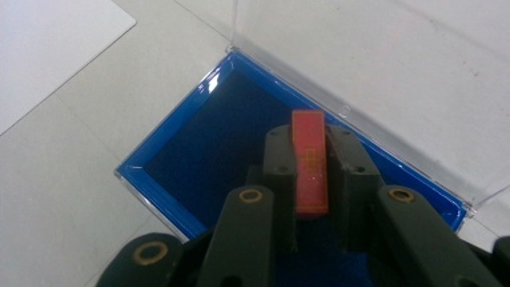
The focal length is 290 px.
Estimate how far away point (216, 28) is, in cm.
17.7
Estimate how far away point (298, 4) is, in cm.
18.0
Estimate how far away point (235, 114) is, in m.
0.140
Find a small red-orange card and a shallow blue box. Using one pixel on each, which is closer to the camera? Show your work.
Small red-orange card: pixel (309, 164), depth: about 9.4 cm
Shallow blue box: pixel (201, 154), depth: about 13.3 cm
Comparison: 9.4 < 13.3
Closer to the camera: small red-orange card
